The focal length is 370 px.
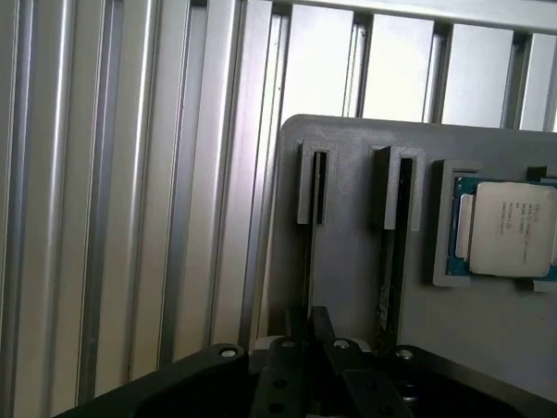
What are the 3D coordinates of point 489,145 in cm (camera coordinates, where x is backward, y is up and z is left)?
(-17.3, 3.0, -10.1)

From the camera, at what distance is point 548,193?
16.0 cm

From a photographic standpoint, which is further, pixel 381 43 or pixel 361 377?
pixel 381 43

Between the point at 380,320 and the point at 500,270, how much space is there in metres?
0.057

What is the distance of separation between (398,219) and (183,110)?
0.371 feet

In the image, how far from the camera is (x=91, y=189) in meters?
0.177

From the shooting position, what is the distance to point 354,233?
173 mm

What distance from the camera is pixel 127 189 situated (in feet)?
0.582

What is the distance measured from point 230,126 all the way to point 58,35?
0.093 meters

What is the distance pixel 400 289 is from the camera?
0.155 m

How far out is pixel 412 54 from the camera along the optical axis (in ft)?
0.584

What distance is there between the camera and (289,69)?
0.177 meters

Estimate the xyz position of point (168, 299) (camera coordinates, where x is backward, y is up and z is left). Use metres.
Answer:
(-0.181, -0.045, 0.055)

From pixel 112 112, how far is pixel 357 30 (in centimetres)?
12.7

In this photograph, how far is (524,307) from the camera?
6.92 inches

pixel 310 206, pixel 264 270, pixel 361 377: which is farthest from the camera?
pixel 264 270

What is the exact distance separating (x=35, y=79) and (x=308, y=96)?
5.21 inches

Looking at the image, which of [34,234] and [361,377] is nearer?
[361,377]

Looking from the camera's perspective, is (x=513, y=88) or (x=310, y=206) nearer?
(x=310, y=206)

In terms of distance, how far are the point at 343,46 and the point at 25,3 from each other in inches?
6.09

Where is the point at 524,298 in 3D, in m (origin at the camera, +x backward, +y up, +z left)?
(-0.176, -0.044, -0.120)

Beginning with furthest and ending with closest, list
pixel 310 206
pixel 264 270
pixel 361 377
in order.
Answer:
pixel 264 270 → pixel 310 206 → pixel 361 377

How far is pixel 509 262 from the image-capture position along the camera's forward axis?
161 mm
